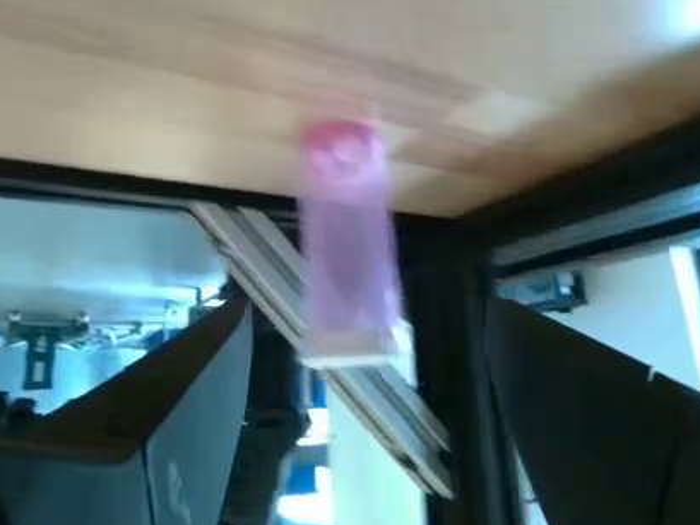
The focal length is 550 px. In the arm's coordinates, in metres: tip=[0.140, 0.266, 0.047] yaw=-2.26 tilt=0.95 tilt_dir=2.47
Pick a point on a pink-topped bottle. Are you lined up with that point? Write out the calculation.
Pink-topped bottle: at (348, 235)
Spot straight below the gripper: (366, 55)
Error right in the picture ≈ -0.004 m
Error up in the picture ≈ -0.030 m
Picture right, in the arm's axes = (cos(yaw), sin(yaw)) = (cos(-2.26), sin(-2.26)) = (-0.636, -0.772)
Picture up, in the arm's axes = (-sin(yaw), cos(yaw)) = (0.772, -0.636)
Move = error right × picture right + error up × picture up = -0.004 × (-0.636, -0.772) + (-0.030) × (0.772, -0.636) = (-0.021, 0.022) m
New position = tip + move = (0.140, 0.266) + (-0.021, 0.022) = (0.119, 0.288) m
Length of the move = √((-0.021)² + 0.022²) = 0.030 m
Lined up (within 0.02 m)? 0.030 ≥ 0.02, so no
